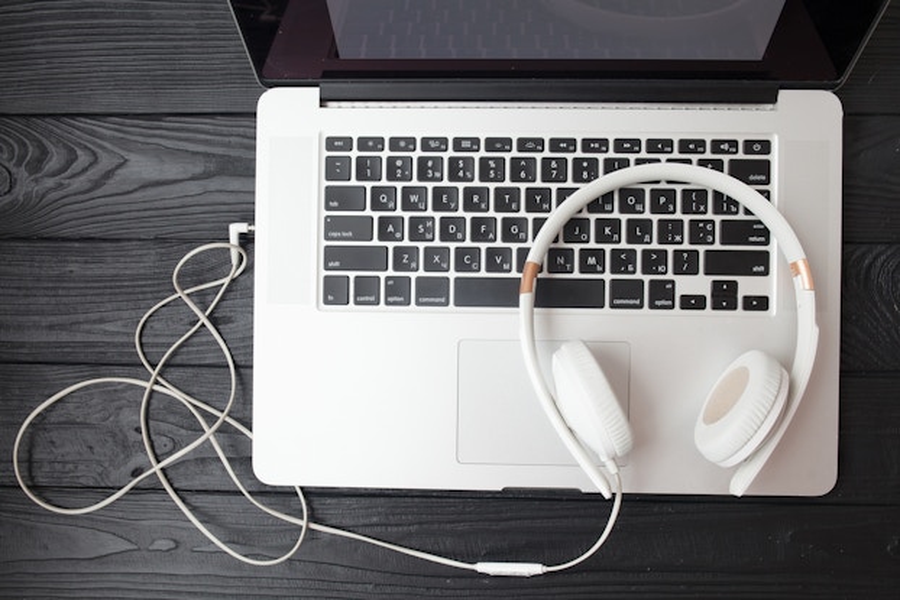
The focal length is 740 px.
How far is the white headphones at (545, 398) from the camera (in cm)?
52.5
